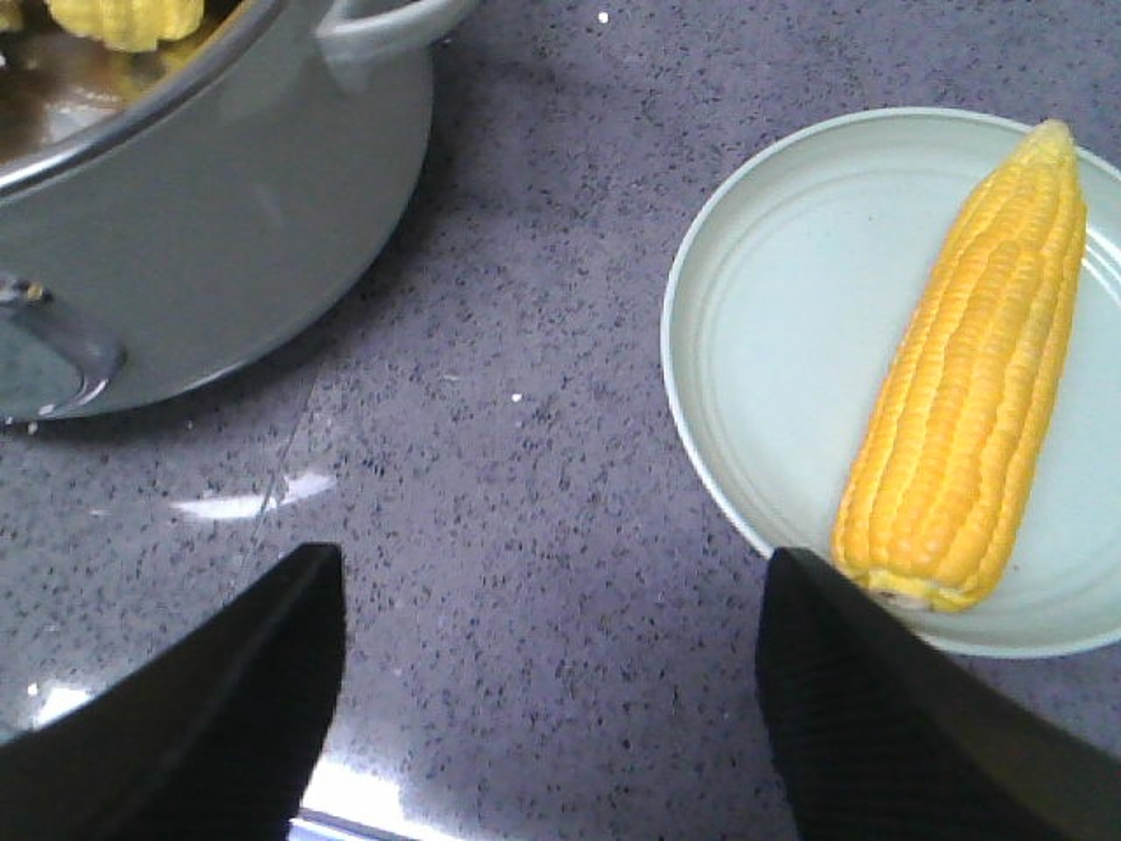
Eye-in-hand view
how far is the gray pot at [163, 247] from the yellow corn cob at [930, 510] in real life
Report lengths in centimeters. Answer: Close to 22.0 cm.
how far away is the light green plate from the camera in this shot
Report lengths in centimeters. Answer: Estimated at 31.9 cm.
